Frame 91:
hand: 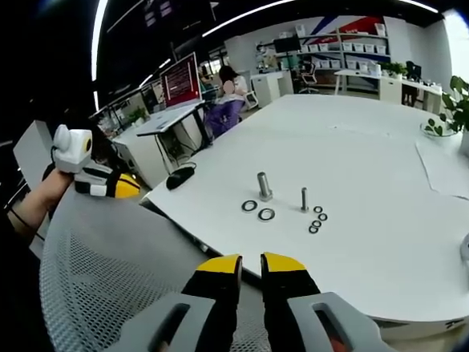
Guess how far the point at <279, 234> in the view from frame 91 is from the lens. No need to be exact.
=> about 30 centimetres
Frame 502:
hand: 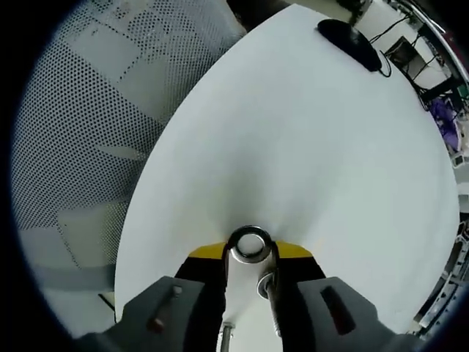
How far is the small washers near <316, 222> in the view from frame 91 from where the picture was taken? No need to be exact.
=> about 29 centimetres
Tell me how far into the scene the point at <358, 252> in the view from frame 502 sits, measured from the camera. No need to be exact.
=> about 12 centimetres
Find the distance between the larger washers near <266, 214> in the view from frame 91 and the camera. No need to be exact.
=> about 35 centimetres
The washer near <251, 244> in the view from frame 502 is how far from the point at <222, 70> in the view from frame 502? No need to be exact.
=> about 18 centimetres
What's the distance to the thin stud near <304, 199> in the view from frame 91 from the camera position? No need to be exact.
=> about 30 centimetres
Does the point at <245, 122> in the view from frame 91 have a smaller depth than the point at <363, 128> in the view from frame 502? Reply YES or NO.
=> NO
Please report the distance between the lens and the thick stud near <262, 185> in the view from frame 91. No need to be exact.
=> about 36 centimetres
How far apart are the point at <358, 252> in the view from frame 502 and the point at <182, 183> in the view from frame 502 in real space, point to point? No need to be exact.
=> about 20 centimetres
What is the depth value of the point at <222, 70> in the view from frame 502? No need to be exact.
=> about 14 centimetres
